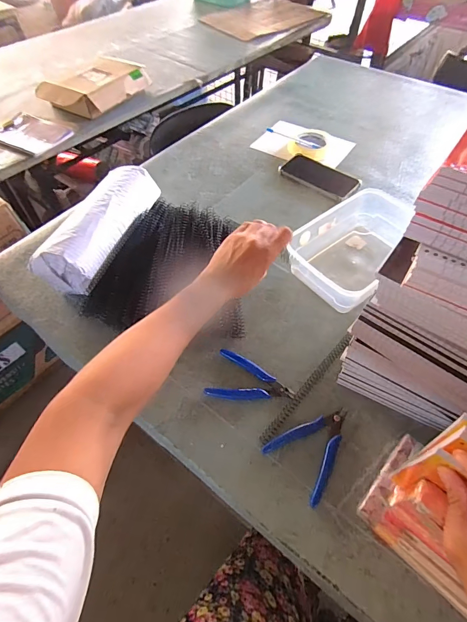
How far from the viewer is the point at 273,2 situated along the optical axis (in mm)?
2058

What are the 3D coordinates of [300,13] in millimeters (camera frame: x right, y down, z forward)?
(350, -1556, 1811)

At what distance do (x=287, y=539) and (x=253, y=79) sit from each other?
2.71 m

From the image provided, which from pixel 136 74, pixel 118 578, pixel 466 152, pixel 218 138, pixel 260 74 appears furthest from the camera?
pixel 260 74

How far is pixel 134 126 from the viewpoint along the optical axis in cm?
140.5

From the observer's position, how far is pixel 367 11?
1.96 meters

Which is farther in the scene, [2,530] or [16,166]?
[16,166]

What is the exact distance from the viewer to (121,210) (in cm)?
61.0

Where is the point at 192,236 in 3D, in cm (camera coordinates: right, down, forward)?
(-6.8, -12.4, 58.1)

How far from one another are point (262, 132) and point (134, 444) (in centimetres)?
106.4

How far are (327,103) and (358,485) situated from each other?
1.00 m

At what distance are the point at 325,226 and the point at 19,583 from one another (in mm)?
595

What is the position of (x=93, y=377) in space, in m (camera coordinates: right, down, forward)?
(-0.121, 0.058, 0.306)

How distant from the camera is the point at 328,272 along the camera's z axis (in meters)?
0.60

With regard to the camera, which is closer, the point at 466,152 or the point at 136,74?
the point at 466,152

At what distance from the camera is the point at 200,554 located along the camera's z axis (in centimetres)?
115.9

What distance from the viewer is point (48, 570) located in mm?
199

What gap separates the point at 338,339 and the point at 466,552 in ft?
1.03

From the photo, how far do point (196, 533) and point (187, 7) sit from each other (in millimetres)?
2802

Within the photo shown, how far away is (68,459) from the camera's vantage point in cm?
27.5

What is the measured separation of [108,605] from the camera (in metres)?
1.08

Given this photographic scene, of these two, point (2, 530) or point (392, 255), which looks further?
point (392, 255)

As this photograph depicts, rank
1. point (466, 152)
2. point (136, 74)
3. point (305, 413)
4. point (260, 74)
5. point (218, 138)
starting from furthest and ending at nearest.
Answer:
point (260, 74) → point (136, 74) → point (218, 138) → point (305, 413) → point (466, 152)
